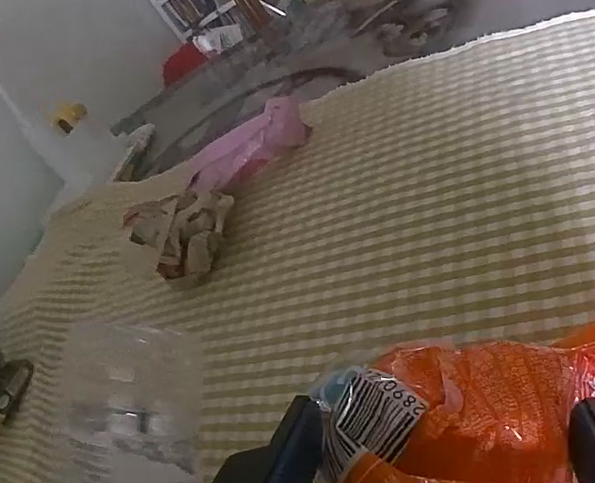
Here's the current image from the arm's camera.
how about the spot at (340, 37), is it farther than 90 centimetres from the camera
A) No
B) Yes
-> A
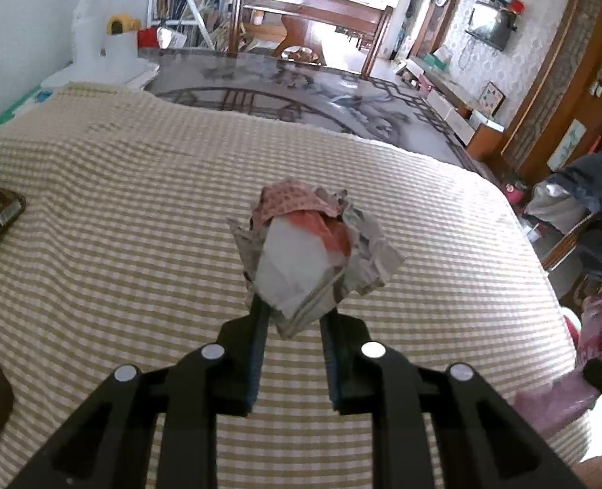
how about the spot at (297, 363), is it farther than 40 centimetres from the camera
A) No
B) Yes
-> A
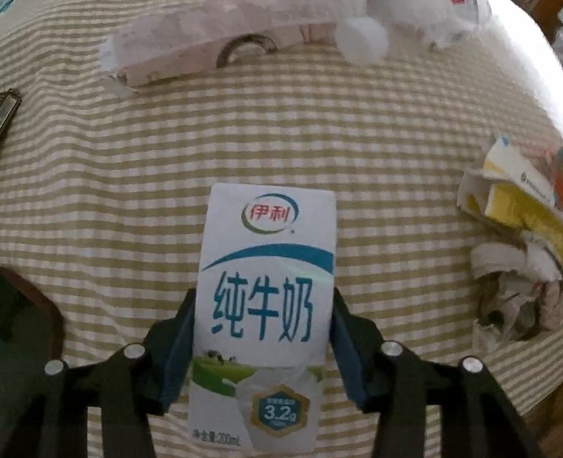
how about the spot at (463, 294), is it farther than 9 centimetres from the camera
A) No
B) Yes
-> B
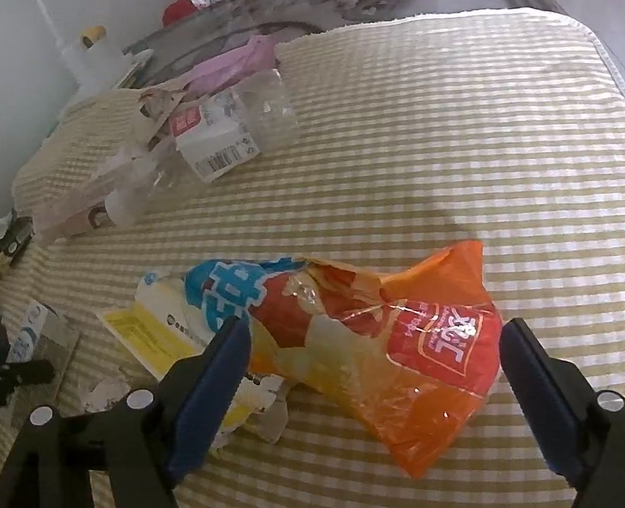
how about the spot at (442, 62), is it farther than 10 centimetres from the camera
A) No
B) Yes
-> B
